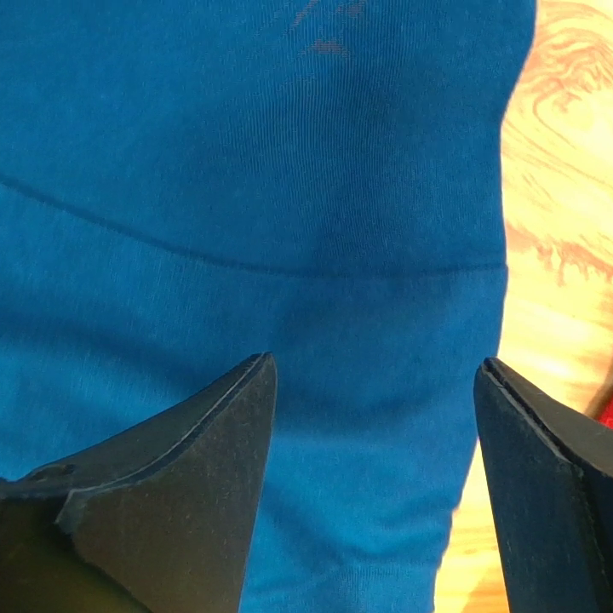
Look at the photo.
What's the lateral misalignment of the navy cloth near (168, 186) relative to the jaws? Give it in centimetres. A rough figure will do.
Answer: Left: 5 cm.
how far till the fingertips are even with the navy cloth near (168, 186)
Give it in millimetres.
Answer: 29 mm.
